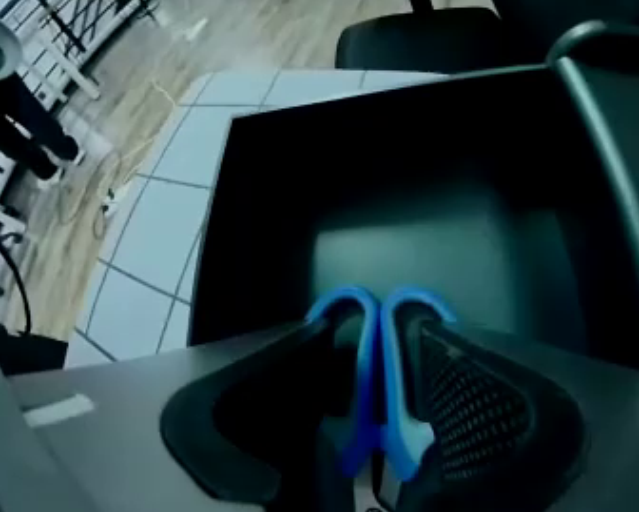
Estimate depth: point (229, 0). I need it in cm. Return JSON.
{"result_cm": 177.8}
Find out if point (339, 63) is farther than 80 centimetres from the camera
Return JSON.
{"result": false}
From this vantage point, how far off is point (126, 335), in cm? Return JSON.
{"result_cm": 26.0}
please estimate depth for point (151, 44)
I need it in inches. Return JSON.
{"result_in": 74.2}
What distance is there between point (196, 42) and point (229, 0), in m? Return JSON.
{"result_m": 0.574}
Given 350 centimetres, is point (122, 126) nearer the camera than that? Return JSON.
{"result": true}
